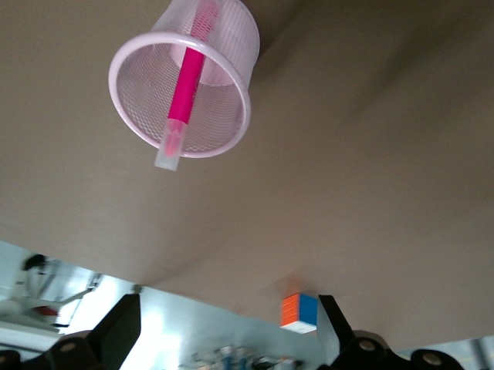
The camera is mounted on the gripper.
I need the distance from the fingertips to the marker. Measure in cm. The separation between the fingertips and the marker measures 12.7 cm.
